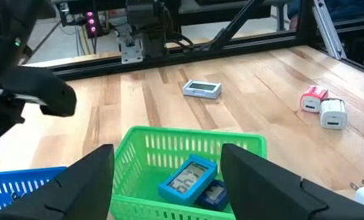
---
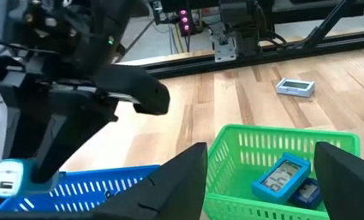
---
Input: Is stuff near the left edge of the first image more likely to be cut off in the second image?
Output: no
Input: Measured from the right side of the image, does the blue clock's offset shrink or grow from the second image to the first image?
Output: grow
